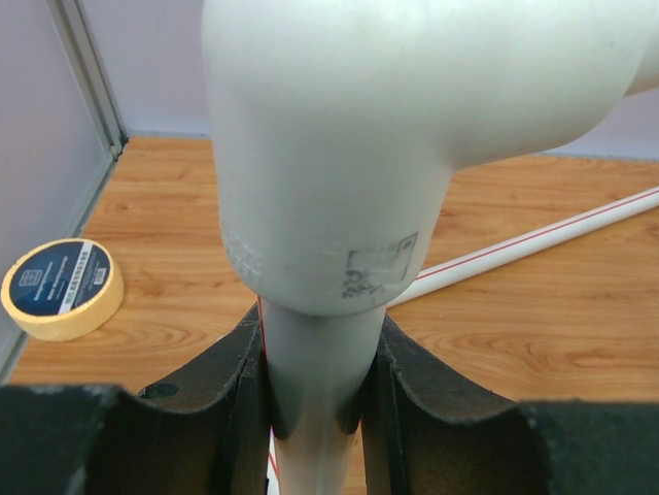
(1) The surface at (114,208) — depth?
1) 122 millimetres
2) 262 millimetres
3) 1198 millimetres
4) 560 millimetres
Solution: 4) 560 millimetres
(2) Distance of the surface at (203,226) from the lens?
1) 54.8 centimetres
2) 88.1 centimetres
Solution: 1) 54.8 centimetres
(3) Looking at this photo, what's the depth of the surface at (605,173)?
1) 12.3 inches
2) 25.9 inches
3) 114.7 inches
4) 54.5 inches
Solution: 2) 25.9 inches
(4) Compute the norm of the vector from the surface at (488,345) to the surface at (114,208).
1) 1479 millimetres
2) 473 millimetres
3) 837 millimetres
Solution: 2) 473 millimetres
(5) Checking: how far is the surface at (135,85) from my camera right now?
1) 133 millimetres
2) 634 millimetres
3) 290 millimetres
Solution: 2) 634 millimetres
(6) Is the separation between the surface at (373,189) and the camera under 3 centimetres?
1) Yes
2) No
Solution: 2) No
